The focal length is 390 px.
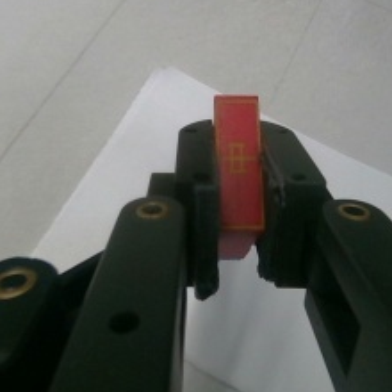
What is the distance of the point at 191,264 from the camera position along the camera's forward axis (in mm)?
88

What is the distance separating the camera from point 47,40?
0.188 meters

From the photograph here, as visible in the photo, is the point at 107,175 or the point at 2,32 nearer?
the point at 107,175

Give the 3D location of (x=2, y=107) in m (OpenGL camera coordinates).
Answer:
(-0.086, 0.039, -0.174)

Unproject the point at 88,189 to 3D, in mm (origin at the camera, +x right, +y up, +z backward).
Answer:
(-44, 3, -161)

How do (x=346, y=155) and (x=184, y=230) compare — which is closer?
(x=184, y=230)

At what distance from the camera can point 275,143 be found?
3.98 inches

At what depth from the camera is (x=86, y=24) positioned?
193 millimetres

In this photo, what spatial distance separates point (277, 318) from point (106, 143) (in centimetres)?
10.1

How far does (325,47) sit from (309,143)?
2.32 inches

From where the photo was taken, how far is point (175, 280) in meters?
0.062

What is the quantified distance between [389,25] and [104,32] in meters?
0.152

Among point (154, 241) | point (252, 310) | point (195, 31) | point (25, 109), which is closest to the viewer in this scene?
point (154, 241)

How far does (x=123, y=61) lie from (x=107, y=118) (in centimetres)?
3.2

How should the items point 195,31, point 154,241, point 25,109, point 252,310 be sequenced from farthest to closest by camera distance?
point 195,31, point 25,109, point 252,310, point 154,241

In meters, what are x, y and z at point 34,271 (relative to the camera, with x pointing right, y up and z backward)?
(-0.027, -0.013, -0.067)

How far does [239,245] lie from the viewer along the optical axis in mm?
104

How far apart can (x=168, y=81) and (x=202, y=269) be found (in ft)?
0.391

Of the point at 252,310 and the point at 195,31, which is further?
the point at 195,31

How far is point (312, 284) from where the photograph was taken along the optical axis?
8.6 centimetres

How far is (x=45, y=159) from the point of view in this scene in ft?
0.544

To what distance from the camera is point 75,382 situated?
46mm

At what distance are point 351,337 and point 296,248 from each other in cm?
2.2
